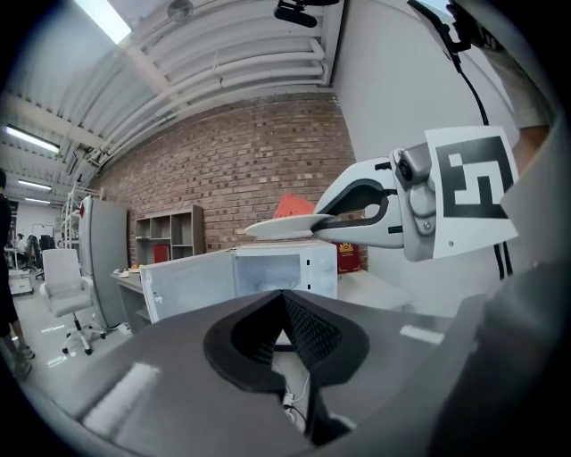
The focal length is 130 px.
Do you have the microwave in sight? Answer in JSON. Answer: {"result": true}
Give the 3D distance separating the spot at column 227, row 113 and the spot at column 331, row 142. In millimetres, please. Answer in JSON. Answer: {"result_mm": 1111}
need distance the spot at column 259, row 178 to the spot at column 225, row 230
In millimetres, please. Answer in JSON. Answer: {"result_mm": 508}
